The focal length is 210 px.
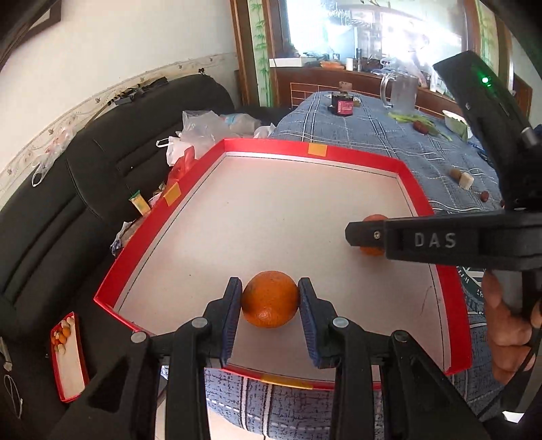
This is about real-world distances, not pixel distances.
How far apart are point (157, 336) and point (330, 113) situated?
52.9 cm

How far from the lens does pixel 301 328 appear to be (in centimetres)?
12.2

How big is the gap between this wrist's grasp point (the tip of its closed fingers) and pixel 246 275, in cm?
2.7

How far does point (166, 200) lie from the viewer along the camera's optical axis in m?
0.18

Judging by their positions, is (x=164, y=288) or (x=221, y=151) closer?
(x=164, y=288)

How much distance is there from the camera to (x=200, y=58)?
1.05 metres

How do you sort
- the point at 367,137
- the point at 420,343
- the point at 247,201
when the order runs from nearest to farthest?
1. the point at 420,343
2. the point at 247,201
3. the point at 367,137

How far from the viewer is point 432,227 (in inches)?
2.42

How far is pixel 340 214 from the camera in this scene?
0.648 feet

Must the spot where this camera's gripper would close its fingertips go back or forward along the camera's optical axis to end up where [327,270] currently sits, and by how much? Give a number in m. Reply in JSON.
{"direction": "forward", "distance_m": 0.023}

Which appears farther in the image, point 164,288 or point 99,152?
point 99,152

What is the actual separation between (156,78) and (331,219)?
132.6 cm

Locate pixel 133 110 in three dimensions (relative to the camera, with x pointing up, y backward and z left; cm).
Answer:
(54.6, -69.6, 62.3)

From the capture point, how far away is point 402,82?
0.38 metres

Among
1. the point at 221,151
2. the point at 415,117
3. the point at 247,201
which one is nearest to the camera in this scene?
the point at 247,201

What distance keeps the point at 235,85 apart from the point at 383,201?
1.67 m

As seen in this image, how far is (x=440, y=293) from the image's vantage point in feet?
0.41

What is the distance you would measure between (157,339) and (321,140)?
1.196 feet

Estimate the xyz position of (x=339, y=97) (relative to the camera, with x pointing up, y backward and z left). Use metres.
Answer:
(0.321, -0.415, -0.173)

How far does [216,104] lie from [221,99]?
0.06 metres

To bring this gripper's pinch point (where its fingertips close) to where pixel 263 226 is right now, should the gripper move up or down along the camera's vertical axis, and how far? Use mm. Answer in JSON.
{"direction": "up", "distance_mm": 37}

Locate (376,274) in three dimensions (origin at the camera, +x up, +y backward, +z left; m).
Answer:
(-0.036, -0.149, -0.086)

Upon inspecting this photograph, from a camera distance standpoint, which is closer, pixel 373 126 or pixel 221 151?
pixel 221 151

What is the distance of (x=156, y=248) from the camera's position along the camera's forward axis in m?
0.17

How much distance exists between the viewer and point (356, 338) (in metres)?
0.07

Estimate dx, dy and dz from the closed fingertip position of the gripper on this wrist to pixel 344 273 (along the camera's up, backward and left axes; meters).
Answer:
(0.000, -0.020, -0.058)

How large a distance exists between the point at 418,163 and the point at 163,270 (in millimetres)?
396
